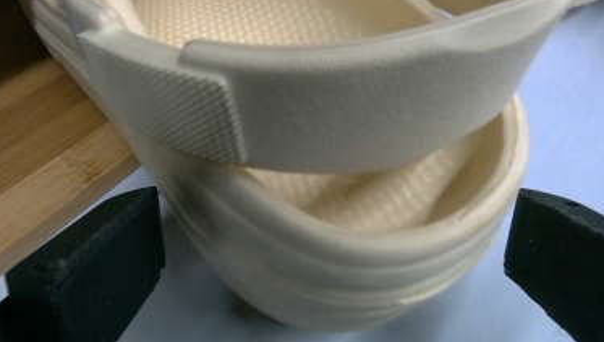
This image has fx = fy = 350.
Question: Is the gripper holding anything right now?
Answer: No, its dark fingers are open on either side of the shoe's heel and aren't gripping anything.

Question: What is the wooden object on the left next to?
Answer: A cream-colored clog

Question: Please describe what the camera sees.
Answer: A cream-colored clog-style shoe with a heel strap fills most of the view, resting on a pale bluish surface. A light brown wooden object is on the left. Dark gripper fingers show at the lower left and right edges.

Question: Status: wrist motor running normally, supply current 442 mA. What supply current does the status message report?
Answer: 442 mA

Question: Answer this for the image: the point at (67, 72) closer to the camera than the back strap @ (348, 102)?
Answer: no

